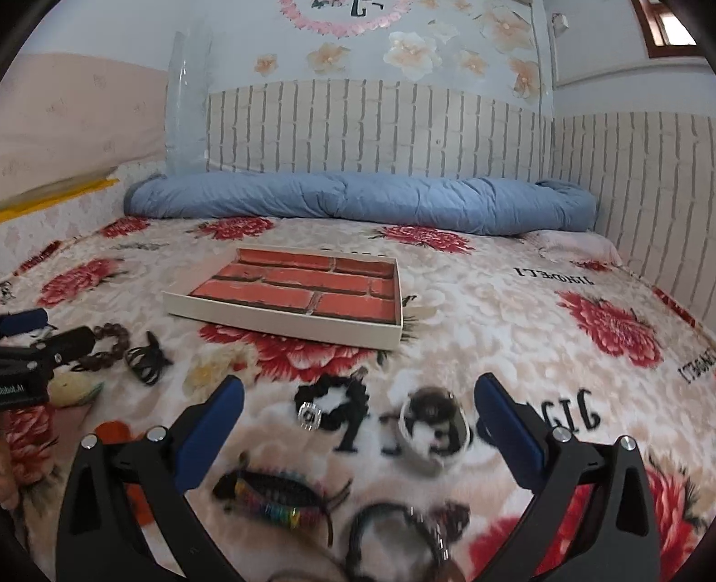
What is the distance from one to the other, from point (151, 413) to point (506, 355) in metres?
0.40

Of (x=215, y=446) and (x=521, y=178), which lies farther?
(x=521, y=178)

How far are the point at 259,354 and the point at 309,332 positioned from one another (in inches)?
2.49

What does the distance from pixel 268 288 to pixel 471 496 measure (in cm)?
39.7

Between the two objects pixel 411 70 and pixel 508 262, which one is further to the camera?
pixel 411 70

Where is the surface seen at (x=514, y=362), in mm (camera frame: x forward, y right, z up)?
(295, 191, -87)

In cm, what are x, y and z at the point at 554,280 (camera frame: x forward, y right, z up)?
(56.2, 48.1, 2.8)

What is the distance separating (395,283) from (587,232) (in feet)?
2.98

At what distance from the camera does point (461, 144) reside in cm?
115.8

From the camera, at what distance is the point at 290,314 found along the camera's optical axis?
1.019 feet

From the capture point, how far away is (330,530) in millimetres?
120

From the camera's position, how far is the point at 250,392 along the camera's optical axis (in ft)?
0.80

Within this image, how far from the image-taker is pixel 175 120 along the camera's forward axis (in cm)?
108.2

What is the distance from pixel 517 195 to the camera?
33.04 inches

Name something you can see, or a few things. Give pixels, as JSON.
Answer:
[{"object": "clear charm", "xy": [309, 416]}, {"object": "rainbow woven bracelet", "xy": [275, 499]}]

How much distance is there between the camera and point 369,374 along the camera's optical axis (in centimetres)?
28.5

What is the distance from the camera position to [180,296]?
32.2cm

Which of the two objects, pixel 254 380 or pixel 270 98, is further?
pixel 270 98
